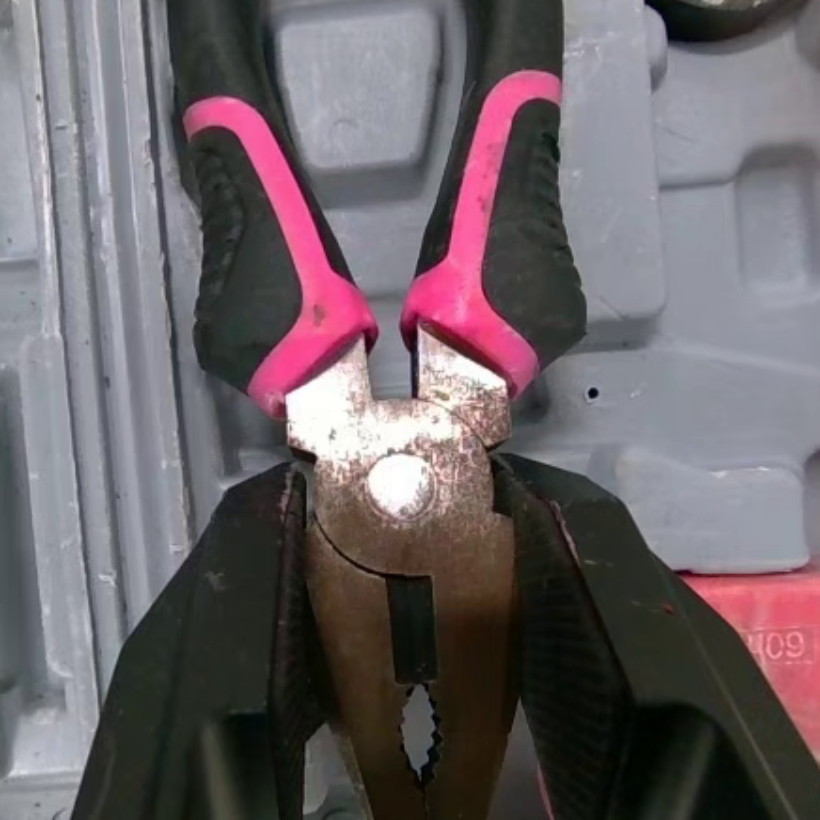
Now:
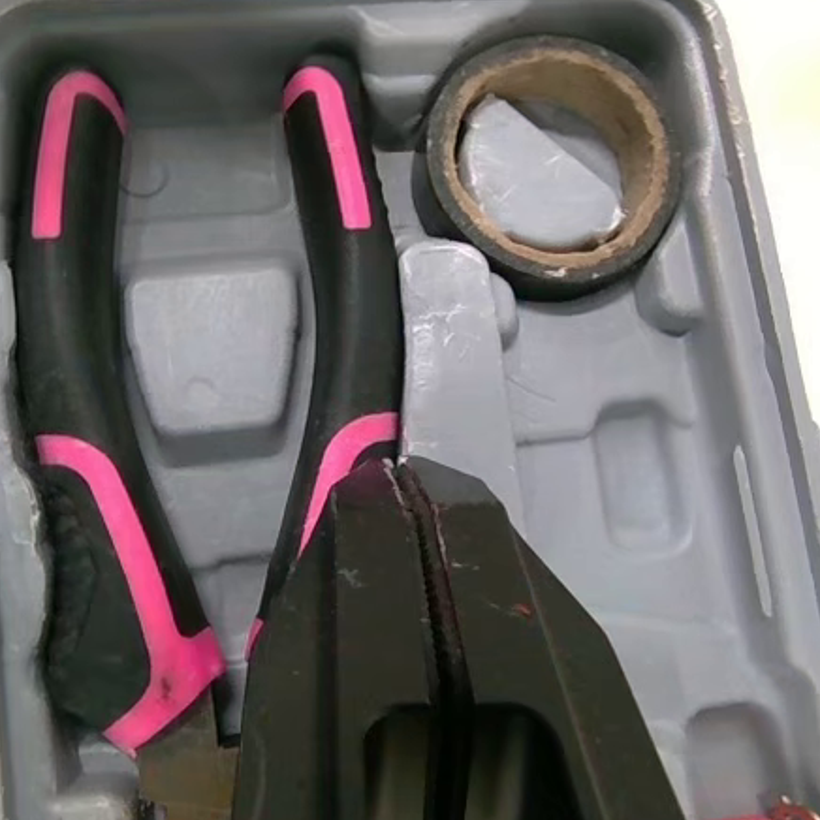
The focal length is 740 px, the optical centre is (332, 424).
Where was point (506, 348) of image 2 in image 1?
[654, 86]
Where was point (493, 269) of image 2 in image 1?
out of view
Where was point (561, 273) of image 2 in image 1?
[719, 0]
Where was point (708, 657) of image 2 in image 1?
out of view
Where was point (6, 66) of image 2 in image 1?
out of view
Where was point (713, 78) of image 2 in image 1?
out of view
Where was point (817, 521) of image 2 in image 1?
out of view
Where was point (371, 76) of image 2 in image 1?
out of view
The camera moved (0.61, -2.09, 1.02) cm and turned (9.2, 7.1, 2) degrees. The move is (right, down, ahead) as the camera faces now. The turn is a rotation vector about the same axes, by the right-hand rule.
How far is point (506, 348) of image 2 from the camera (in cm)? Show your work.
Match in image 1: (654, 86)
Lens distortion: small
Without the rotation = (654, 86) rotated by (-9.2, -7.1, -2) degrees = (527, 223)
Shift in y = 223 − 348 = -125 px
Pixels from centre = 223 − 424 = -201 px
Depth = (focal length × move down − pixels from centre × move ahead) ÷ shift = (740 × (-2.09) − (-201) × 1.02) ÷ (-125) = (-1546.6 − (-205.02)) ÷ (-125) = -1341.58 ÷ (-125) = 10.7 cm
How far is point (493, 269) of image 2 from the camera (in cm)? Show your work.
Match in image 1: out of view, so can't triangulate
Estimated depth ≈ 10.8 cm
